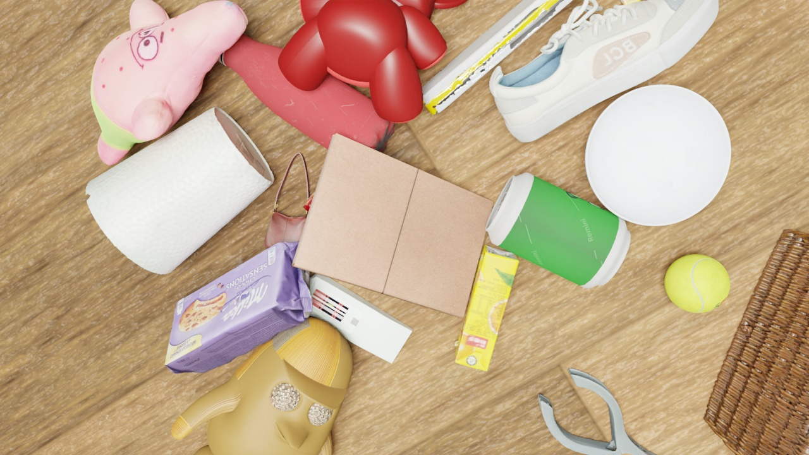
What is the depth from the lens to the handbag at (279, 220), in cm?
69.9
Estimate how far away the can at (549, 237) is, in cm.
64.2
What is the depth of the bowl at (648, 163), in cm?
63.0
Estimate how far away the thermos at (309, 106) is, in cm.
65.6
